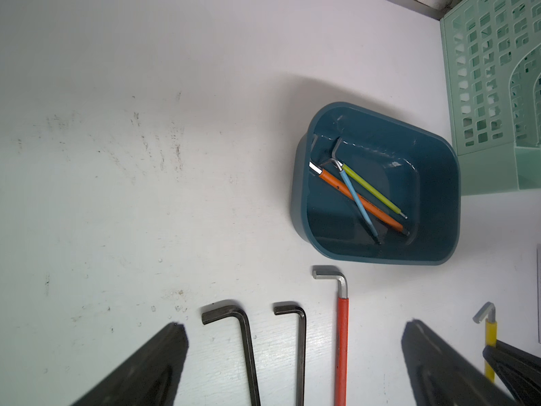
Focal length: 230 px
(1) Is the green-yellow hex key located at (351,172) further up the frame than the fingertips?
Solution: yes
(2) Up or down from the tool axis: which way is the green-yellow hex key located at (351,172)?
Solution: down
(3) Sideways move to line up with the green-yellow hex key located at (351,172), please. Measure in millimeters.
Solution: right: 78 millimeters
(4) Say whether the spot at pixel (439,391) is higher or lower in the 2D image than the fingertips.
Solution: lower
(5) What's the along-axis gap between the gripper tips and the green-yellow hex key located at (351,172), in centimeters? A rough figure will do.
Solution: around 24 centimeters
